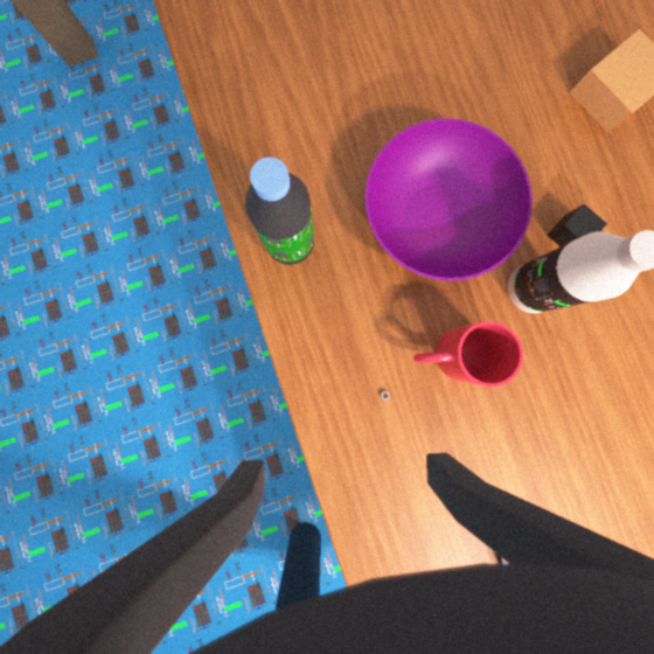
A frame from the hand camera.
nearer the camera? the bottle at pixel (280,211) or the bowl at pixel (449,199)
The bottle.

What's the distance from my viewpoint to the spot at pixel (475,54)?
480 mm.

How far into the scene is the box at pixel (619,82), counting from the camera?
435 mm.

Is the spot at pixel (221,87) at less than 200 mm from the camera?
No.

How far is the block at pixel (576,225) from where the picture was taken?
427 mm.

